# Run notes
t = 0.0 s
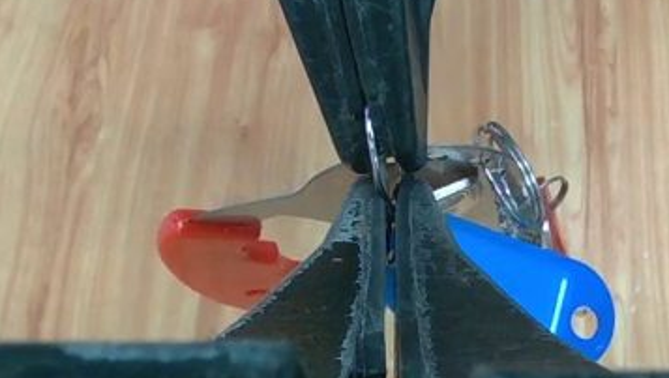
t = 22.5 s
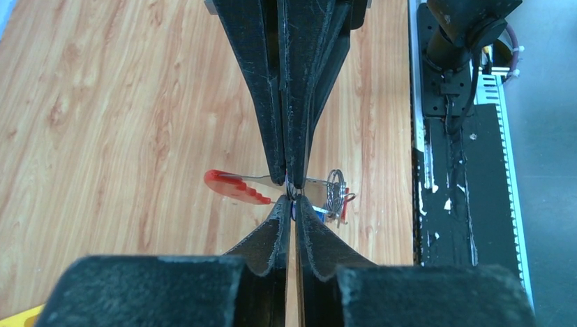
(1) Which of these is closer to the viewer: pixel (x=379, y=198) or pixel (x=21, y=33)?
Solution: Pixel (x=379, y=198), by the look of it.
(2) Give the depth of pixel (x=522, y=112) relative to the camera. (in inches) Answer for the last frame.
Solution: Roughly 16.6in.
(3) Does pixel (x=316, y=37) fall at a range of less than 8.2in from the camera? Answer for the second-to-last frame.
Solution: yes
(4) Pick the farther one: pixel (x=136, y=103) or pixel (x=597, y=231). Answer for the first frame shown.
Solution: The farther one is pixel (x=136, y=103).
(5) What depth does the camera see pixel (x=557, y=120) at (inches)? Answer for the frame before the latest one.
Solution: 17.1in.
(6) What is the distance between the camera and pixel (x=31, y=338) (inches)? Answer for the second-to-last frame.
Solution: It's roughly 18.5in from the lens.
